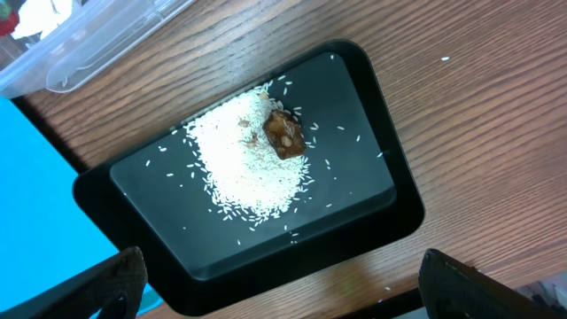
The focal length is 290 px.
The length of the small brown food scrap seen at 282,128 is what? 0.043 metres
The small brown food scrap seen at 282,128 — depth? 0.244 metres
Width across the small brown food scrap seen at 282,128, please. 0.029 metres
